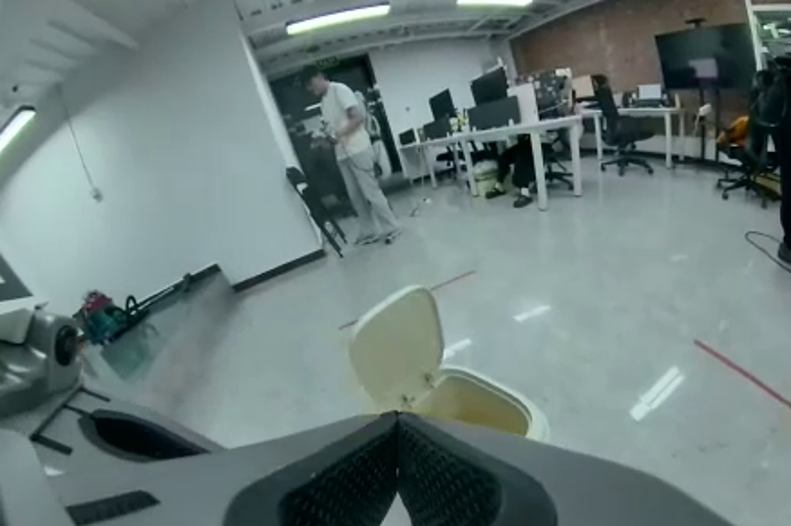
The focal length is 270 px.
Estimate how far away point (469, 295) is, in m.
1.413
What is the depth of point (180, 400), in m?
1.260
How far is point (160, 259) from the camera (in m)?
2.209
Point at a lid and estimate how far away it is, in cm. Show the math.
Pixel: (395, 347)
Edges: (358, 380), (438, 324)
Span in pixels = √((438 - 358)² + (380 - 324)²) = 98 px
True span ≈ 17.8 cm
Distance from the camera = focal length · true span / span in pixels = 270 · 17.8 / 98 = 49.0 cm
